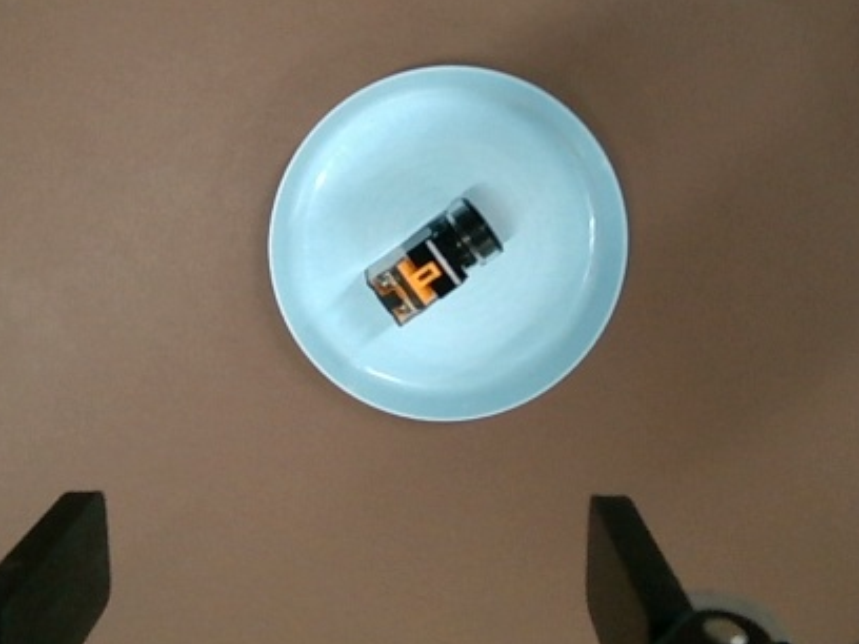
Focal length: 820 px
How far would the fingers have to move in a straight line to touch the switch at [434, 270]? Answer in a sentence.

The gap between the jaw tips and the switch at [434, 270] is about 24.6 centimetres.

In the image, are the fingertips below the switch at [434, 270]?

Yes.

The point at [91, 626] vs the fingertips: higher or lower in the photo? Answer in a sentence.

In the photo, the point at [91, 626] appears lower than the fingertips.

